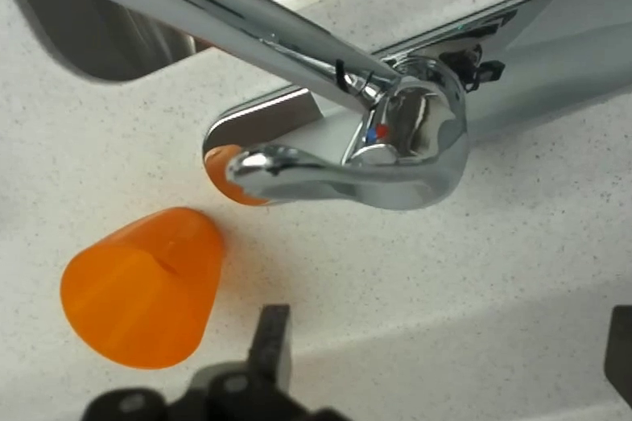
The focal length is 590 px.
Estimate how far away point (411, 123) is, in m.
0.227
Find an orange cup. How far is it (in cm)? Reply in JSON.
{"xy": [141, 278], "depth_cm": 35.9}
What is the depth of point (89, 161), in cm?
35.6
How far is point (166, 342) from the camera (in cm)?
32.7
